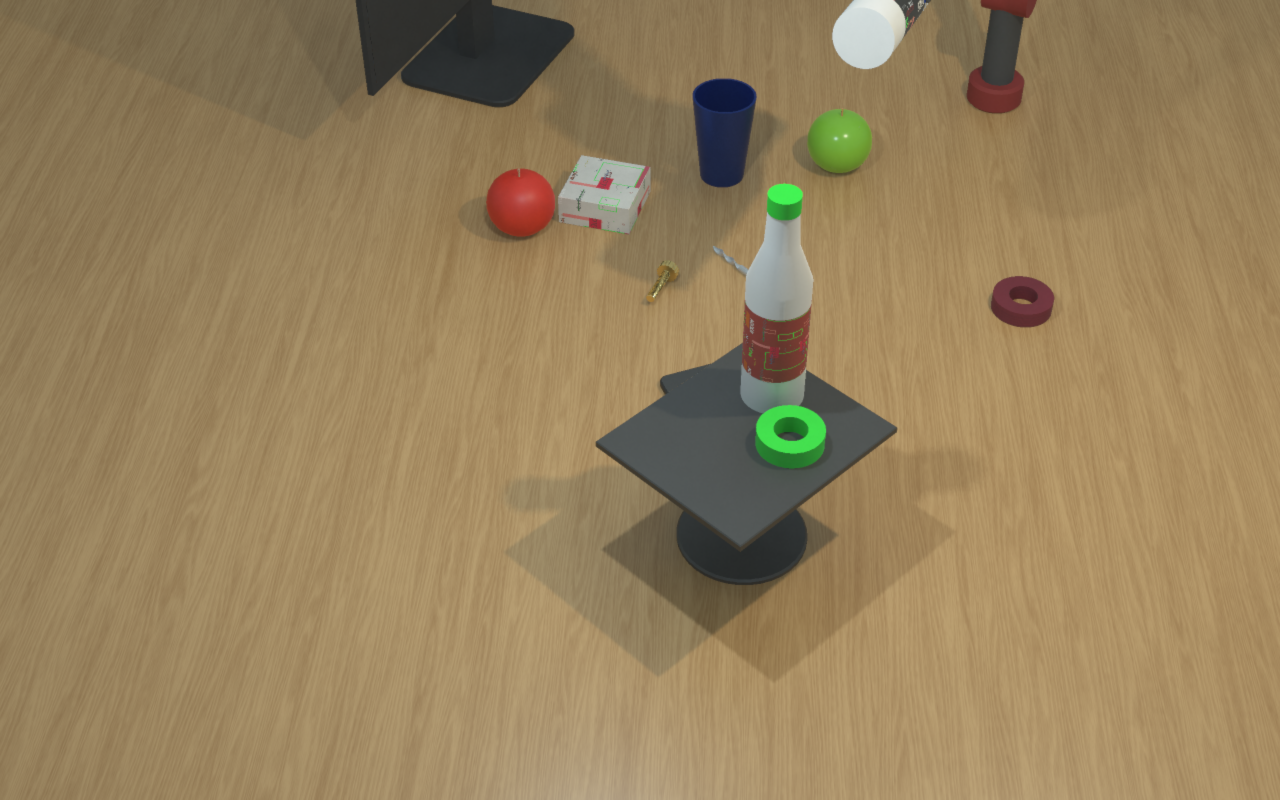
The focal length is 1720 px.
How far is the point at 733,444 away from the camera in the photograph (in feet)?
5.159

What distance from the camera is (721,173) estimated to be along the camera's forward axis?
208.5 centimetres

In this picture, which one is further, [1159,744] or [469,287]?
[469,287]

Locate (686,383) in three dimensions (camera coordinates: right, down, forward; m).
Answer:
(0.044, -0.016, 1.634)

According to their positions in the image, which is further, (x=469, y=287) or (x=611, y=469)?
(x=469, y=287)

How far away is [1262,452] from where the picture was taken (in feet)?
5.777

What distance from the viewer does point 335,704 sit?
5.027 ft

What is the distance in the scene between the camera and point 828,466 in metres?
1.551

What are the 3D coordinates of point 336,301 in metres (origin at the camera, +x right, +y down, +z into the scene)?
(-0.344, -0.112, 1.945)

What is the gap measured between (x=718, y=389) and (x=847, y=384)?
0.259m

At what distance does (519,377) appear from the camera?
1850 mm

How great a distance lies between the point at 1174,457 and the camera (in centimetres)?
175.6

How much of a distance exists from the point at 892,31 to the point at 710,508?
0.476 meters

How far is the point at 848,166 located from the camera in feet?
6.862

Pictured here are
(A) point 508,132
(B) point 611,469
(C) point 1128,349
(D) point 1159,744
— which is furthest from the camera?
(A) point 508,132

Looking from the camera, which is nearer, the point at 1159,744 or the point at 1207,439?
the point at 1159,744

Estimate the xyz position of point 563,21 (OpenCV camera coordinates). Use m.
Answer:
(-0.106, -0.523, 2.372)

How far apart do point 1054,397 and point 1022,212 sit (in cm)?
32.8

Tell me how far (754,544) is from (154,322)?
2.425 feet

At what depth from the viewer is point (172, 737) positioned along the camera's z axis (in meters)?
1.507

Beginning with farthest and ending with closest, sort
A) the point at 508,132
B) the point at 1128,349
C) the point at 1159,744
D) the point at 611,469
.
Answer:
1. the point at 508,132
2. the point at 1128,349
3. the point at 611,469
4. the point at 1159,744

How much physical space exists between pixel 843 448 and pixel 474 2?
0.975m

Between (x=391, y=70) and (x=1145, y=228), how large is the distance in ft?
3.026
